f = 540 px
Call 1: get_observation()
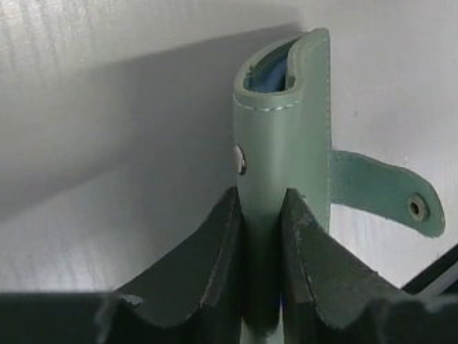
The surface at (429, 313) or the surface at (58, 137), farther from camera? The surface at (58, 137) is the farther one.
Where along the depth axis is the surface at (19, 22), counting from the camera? That's 0.124 m.
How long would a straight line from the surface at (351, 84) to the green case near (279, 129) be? Around 0.094 m.
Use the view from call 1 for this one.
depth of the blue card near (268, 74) 0.131 m or so.
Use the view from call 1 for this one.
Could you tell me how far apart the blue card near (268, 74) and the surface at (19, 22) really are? They're about 0.059 m apart.
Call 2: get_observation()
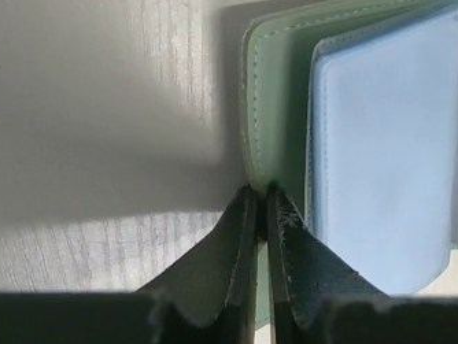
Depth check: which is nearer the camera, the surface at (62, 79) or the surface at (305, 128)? The surface at (62, 79) is closer.
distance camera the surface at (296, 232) About 0.104 m.
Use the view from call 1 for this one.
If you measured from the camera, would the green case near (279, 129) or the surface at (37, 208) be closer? Closer: the green case near (279, 129)
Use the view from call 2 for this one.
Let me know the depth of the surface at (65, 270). The camera is 0.141 m from the surface at (65, 270).
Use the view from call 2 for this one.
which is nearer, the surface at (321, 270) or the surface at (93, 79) Closer: the surface at (321, 270)
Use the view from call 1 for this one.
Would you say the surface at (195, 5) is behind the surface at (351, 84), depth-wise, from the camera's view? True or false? False.
